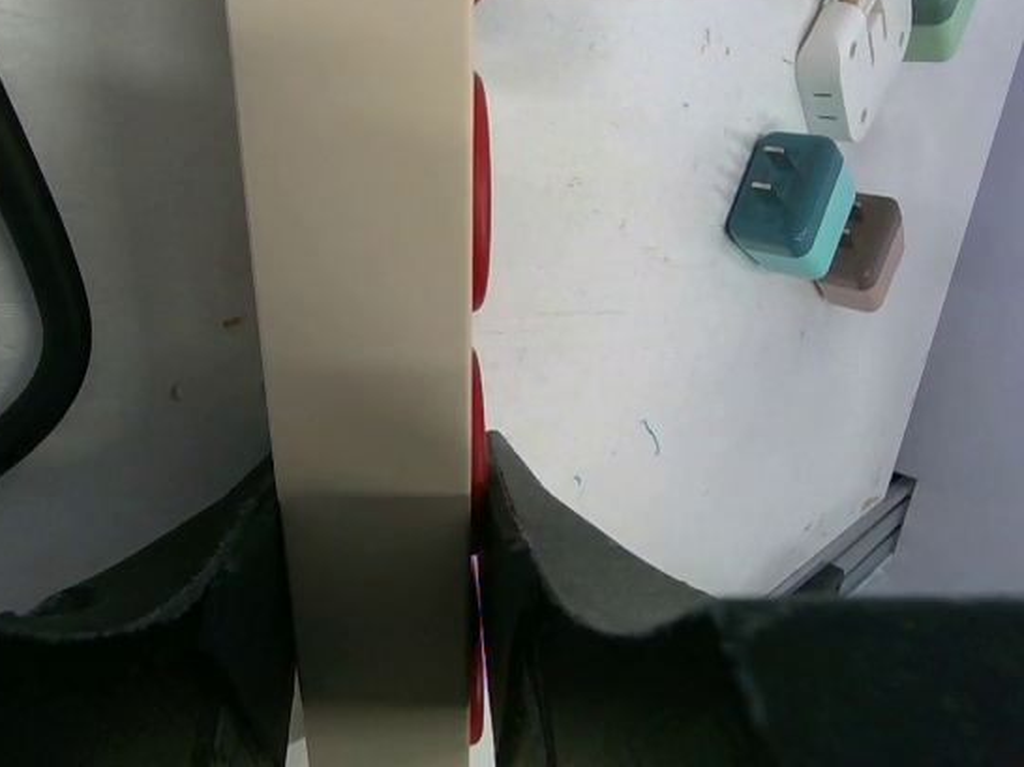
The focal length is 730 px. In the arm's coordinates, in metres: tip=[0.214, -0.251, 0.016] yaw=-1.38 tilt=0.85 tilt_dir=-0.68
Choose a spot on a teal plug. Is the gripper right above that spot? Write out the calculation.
Teal plug: at (796, 195)
Where the gripper would land: (351, 417)
Offset right in the image ≈ 0.177 m
Offset up in the image ≈ 0.032 m
Image right, in the arm's axes = (cos(yaw), sin(yaw)) = (cos(-1.38), sin(-1.38)) = (0.190, -0.982)
Image up, in the arm's axes = (-sin(yaw), cos(yaw)) = (0.982, 0.190)
Move = offset right · image right + offset up · image up = 0.177 · (0.190, -0.982) + 0.032 · (0.982, 0.190) = (0.065, -0.168) m
Goal = tip + move = (0.214, -0.251) + (0.065, -0.168) = (0.279, -0.419) m
Length of the move = √(0.065² + (-0.168)²) = 0.180 m
Lined up (within 0.02 m)? 0.180 ≥ 0.02, so no
